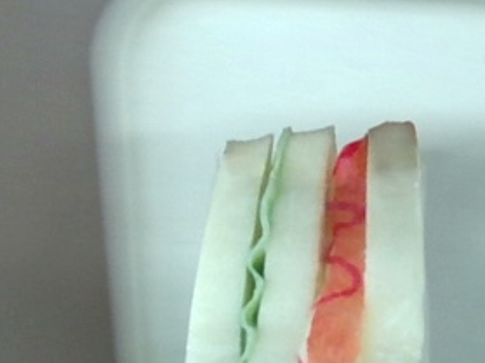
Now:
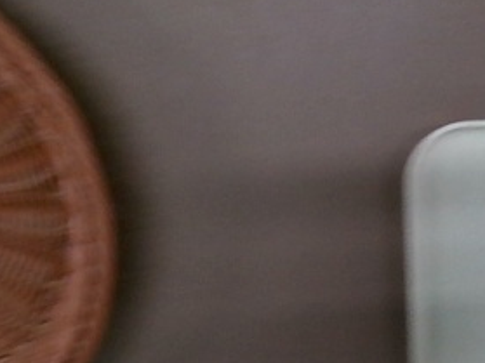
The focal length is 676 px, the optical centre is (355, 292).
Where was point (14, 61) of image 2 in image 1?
out of view
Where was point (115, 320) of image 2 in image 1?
out of view
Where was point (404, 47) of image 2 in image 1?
out of view
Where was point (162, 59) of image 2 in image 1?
out of view
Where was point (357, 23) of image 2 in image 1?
out of view
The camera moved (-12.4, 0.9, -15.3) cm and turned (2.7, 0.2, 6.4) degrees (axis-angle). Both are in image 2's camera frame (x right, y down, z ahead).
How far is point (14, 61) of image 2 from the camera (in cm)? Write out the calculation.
Match in image 1: out of view, so can't triangulate
Estimated depth ≈ 32.6 cm
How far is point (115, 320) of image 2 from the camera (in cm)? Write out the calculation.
Match in image 1: out of view, so can't triangulate
Estimated depth ≈ 43.1 cm
